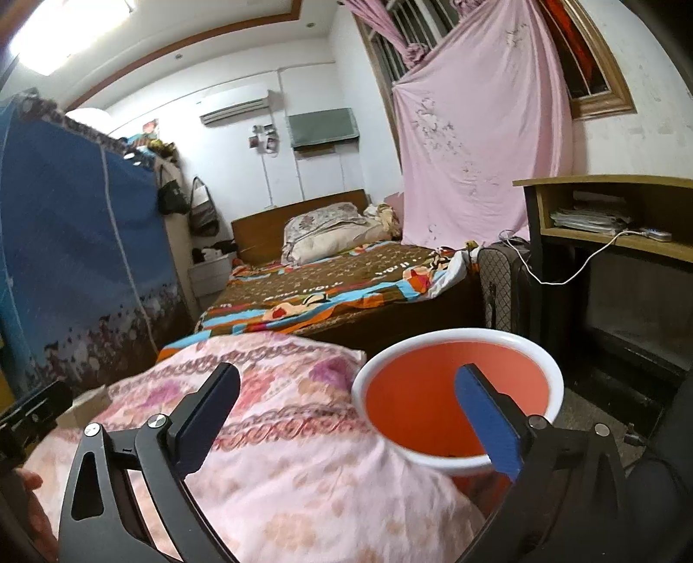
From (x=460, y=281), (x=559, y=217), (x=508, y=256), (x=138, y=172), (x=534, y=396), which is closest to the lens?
(x=534, y=396)

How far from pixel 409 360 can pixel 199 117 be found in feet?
10.115

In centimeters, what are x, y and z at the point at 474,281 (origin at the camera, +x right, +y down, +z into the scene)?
(46.6, -2.9, 87.5)

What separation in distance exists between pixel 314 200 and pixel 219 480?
2.694 metres

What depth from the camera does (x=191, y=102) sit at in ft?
6.973

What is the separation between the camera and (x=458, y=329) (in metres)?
0.417

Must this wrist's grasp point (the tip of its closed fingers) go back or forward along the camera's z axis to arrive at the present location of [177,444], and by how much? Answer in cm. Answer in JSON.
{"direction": "back", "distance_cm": 7.1}

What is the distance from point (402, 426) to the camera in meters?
0.390

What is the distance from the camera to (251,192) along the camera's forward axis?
2.553 meters

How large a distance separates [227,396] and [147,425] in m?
0.039

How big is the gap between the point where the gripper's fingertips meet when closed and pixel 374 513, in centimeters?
11.7

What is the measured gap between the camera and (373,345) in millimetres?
831

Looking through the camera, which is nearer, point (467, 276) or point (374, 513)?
point (374, 513)

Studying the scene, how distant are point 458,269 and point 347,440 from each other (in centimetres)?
78.5

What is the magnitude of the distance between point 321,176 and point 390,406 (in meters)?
2.694

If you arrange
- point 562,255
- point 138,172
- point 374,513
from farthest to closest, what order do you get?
point 138,172
point 562,255
point 374,513

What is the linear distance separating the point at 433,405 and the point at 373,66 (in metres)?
2.394

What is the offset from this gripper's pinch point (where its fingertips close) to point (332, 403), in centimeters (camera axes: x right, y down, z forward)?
(-1.2, 7.9, 12.3)

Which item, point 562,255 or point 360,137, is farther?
point 360,137

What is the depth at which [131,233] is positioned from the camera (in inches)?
46.64

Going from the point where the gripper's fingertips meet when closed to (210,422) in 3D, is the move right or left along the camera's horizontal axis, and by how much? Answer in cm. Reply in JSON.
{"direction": "left", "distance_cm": 4.9}

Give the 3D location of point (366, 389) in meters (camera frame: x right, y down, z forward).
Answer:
(0.031, 0.134, 0.341)

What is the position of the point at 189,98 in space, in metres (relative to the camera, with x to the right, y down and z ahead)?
(-1.788, -2.204, 2.101)

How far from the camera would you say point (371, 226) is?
2.262 metres

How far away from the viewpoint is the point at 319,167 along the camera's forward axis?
2.644 metres

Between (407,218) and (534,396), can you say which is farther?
(407,218)

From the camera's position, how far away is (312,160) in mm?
2610
